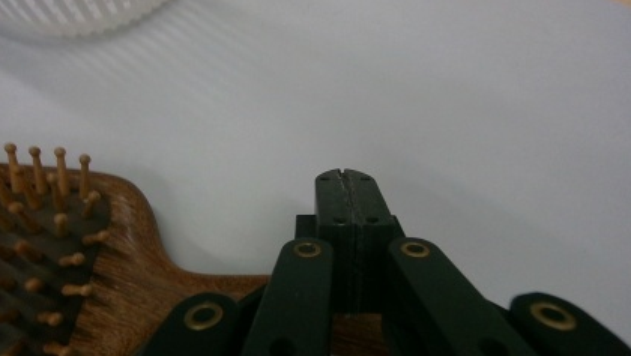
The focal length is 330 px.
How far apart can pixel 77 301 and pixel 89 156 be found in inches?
2.57

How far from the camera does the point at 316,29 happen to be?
0.182 m

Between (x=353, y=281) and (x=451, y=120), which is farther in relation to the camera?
(x=451, y=120)

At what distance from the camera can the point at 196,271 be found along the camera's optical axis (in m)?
0.123

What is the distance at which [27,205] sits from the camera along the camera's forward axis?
0.122 meters

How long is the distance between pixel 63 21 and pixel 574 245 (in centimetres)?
24.4

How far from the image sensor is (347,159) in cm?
14.8

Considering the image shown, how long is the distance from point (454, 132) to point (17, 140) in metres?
0.197

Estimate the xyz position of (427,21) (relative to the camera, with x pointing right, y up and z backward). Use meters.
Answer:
(0.066, 0.092, -0.192)

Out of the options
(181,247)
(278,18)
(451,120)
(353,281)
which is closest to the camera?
(353,281)

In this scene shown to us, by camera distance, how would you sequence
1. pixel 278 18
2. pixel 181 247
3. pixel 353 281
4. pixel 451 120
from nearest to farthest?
pixel 353 281 → pixel 181 247 → pixel 451 120 → pixel 278 18

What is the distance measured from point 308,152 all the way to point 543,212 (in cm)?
10.7

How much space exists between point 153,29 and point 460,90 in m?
0.165

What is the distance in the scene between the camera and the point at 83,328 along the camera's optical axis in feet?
0.299

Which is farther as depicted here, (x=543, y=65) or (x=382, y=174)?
(x=543, y=65)

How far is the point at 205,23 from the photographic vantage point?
177mm

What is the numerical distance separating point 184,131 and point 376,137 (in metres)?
0.088

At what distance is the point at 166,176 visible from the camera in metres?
0.138

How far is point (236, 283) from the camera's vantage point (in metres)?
0.098

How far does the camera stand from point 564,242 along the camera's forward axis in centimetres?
13.7

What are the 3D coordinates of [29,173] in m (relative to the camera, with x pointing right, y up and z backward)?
(-0.113, 0.002, -0.128)

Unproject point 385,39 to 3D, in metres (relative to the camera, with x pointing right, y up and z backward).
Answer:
(0.039, 0.078, -0.183)

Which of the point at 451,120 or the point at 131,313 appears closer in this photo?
the point at 131,313
